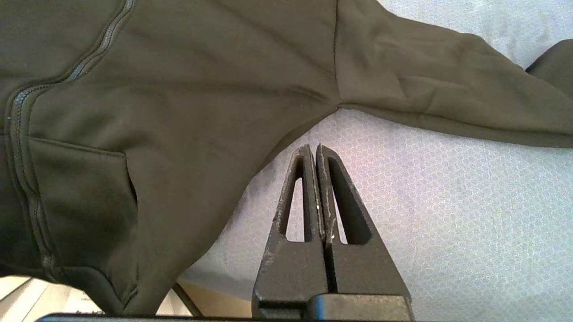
Q1. how far away is point x=351, y=150 from the camera in this shot
A1. about 321 mm

Q2. Compute the norm of the vector from point x=253, y=12 to point x=225, y=96.
A2. about 123 mm

Q3. Tell me how far into the scene point x=225, y=96 sits, measured from the camera.
A3. about 315 mm

Q4. Please report the distance between the lens and point x=198, y=228.
A4. about 276 mm

Q5. How far from the camera would you say point x=354, y=156 is?
A5. about 319 mm

Q6. point x=232, y=184 further from lens than point x=253, y=12
(yes/no)
A6. no

Q7. Can you tell how far point x=214, y=124 is from the camera?
A7. about 304 mm

Q8. What's the distance between point x=354, y=156 and point x=198, y=228?
A8. about 180 mm

